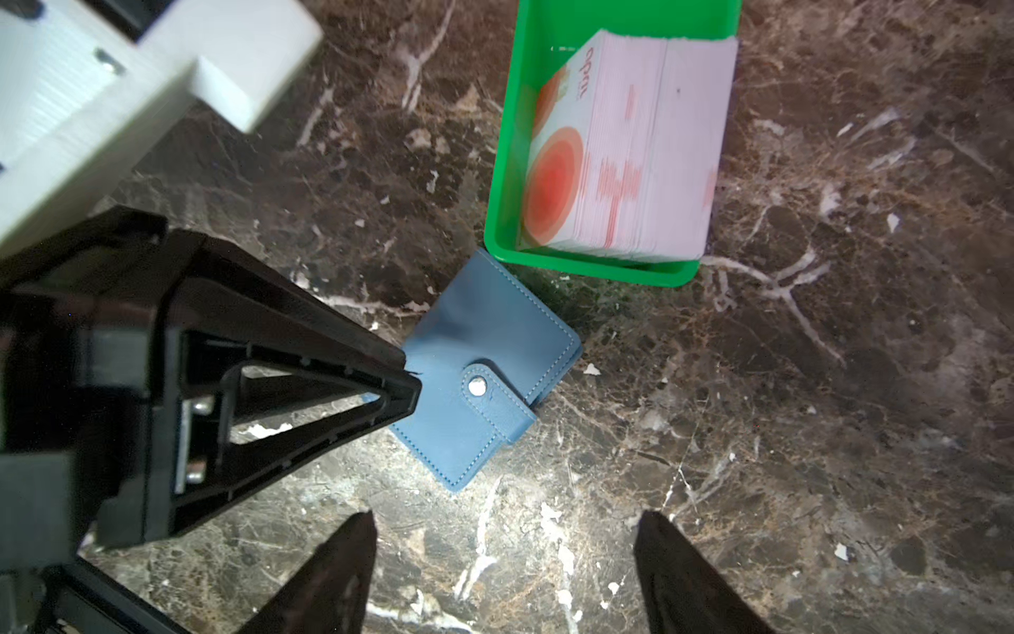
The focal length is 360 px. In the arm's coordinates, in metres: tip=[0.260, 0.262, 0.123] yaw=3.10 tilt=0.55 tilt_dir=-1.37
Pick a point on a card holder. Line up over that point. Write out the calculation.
Card holder: at (482, 373)
Where the gripper would land: (531, 435)
Offset right in the picture ≈ -0.024 m
Offset up in the picture ≈ 0.034 m
Picture right, in the arm's axes = (cos(yaw), sin(yaw)) = (cos(3.10), sin(3.10)) = (-0.999, 0.042)
Picture up, in the arm's axes = (-sin(yaw), cos(yaw)) = (-0.042, -0.999)
Move = offset right × picture right + offset up × picture up = -0.024 × (-0.999, 0.042) + 0.034 × (-0.042, -0.999) = (0.023, -0.035) m
New position = tip + move = (0.260, 0.262) + (0.023, -0.035) = (0.283, 0.227) m
Length of the move = √(0.023² + (-0.035)²) = 0.042 m
Lined up before the move (within 0.02 m)? 0.042 ≥ 0.02, so no
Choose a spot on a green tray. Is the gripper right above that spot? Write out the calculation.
Green tray: at (505, 164)
Where the gripper would land: (531, 435)
Offset right in the picture ≈ -0.010 m
Offset up in the picture ≈ 0.127 m
Picture right, in the arm's axes = (cos(yaw), sin(yaw)) = (cos(3.10), sin(3.10)) = (-0.999, 0.042)
Picture up, in the arm's axes = (-sin(yaw), cos(yaw)) = (-0.042, -0.999)
Move = offset right × picture right + offset up × picture up = -0.010 × (-0.999, 0.042) + 0.127 × (-0.042, -0.999) = (0.005, -0.127) m
New position = tip + move = (0.260, 0.262) + (0.005, -0.127) = (0.265, 0.135) m
Length of the move = √(0.005² + (-0.127)²) = 0.127 m
Lined up (within 0.02 m)? 0.127 ≥ 0.02, so no
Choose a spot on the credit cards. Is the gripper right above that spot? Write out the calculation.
Credit cards: at (647, 148)
Where the gripper would land: (531, 435)
Offset right in the picture ≈ 0.053 m
Offset up in the picture ≈ 0.125 m
Picture right, in the arm's axes = (cos(yaw), sin(yaw)) = (cos(3.10), sin(3.10)) = (-0.999, 0.042)
Picture up, in the arm's axes = (-sin(yaw), cos(yaw)) = (-0.042, -0.999)
Move = offset right × picture right + offset up × picture up = 0.053 × (-0.999, 0.042) + 0.125 × (-0.042, -0.999) = (-0.058, -0.123) m
New position = tip + move = (0.260, 0.262) + (-0.058, -0.123) = (0.202, 0.139) m
Length of the move = √((-0.058)² + (-0.123)²) = 0.136 m
Lined up (within 0.02 m)? 0.136 ≥ 0.02, so no
